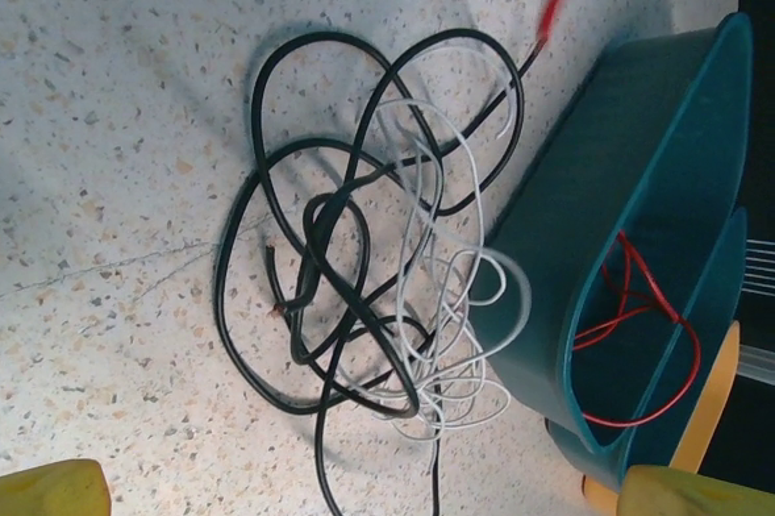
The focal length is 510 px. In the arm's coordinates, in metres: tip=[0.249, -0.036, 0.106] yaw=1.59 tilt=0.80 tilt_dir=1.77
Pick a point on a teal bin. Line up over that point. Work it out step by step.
Teal bin: at (641, 158)
Spot straight below the gripper: (141, 339)
Offset right in the picture ≈ 0.215 m
Offset up in the picture ≈ 0.046 m
Picture right, in the arm's axes = (cos(yaw), sin(yaw)) = (cos(1.59), sin(1.59)) = (-0.019, 1.000)
Picture up, in the arm's axes = (-sin(yaw), cos(yaw)) = (-1.000, -0.019)
Move = offset right * picture right + offset up * picture up = 0.215 * (-0.019, 1.000) + 0.046 * (-1.000, -0.019) = (-0.050, 0.214) m
New position = tip + move = (0.249, -0.036) + (-0.050, 0.214) = (0.199, 0.178) m
Length of the move = sqrt((-0.050)^2 + 0.214^2) = 0.220 m
Lined up before moving (within 0.02 m)? 0.220 >= 0.02, so no
